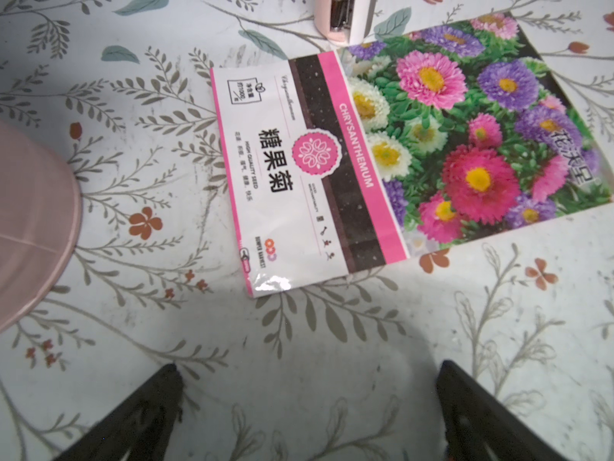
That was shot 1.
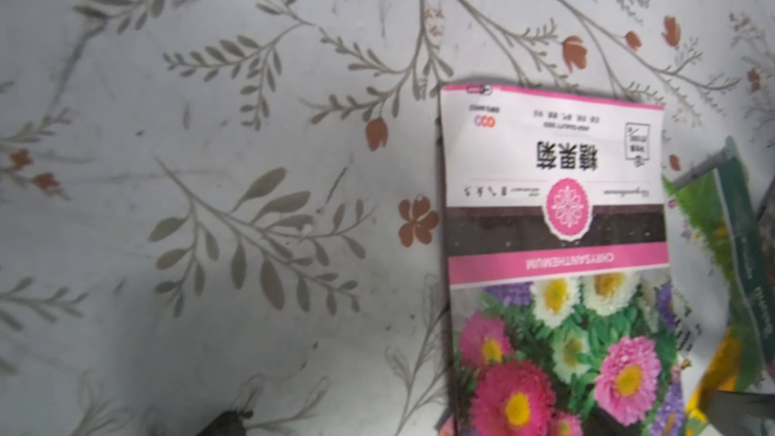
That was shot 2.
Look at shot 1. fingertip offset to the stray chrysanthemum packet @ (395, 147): 0.041 meters to the right, then 0.066 meters up, then 0.058 meters forward.
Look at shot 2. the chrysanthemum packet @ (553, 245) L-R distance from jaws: 0.059 meters to the right.
